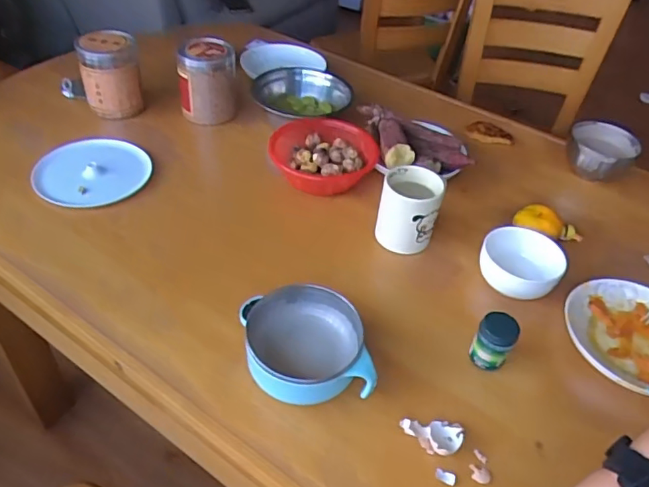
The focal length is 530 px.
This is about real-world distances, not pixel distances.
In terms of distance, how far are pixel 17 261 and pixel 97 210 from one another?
13.0cm

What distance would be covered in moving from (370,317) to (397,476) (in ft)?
0.68

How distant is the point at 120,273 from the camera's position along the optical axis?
2.256 ft

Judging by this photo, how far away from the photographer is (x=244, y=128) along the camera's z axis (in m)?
0.96

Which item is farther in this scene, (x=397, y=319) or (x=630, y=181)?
(x=630, y=181)

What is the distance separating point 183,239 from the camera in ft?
2.47

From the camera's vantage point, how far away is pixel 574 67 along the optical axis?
5.694 feet

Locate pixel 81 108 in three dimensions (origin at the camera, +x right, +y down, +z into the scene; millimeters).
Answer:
(-458, -255, 999)

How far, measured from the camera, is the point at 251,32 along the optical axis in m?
1.28

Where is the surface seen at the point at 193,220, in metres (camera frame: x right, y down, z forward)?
(-0.193, -0.035, 0.786)

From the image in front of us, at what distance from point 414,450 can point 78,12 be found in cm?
196.1

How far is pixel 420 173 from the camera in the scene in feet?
2.52

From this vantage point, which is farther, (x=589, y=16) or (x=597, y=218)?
(x=589, y=16)

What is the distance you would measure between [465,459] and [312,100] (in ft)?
2.38

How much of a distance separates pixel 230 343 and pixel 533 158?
711mm

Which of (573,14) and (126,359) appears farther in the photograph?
(573,14)

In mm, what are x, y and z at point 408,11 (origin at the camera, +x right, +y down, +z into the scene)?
(292, -808, 1849)

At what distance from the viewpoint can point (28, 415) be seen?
4.393 feet

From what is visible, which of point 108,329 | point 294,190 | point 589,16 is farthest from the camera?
point 589,16

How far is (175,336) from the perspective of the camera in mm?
639

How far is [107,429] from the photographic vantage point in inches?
51.80

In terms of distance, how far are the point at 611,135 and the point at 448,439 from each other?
712 millimetres

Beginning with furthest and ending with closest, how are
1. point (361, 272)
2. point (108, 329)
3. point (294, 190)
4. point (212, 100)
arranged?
1. point (212, 100)
2. point (294, 190)
3. point (361, 272)
4. point (108, 329)
